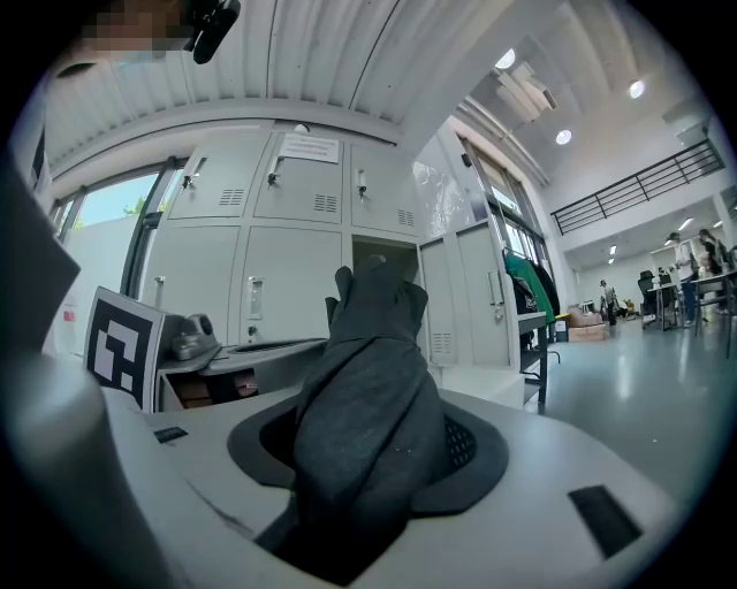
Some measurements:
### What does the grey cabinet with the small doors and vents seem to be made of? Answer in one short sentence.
It seems to be made of painted metal.

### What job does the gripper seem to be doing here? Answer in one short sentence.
It seems to be putting a folded dark umbrella into an open locker, or taking it out.

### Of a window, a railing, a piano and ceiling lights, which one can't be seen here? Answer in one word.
Piano

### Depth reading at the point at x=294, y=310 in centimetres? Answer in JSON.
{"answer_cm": 41.0}

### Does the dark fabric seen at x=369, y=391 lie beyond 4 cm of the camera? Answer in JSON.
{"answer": true}

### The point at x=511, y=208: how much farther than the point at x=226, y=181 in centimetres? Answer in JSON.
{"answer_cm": 226.5}

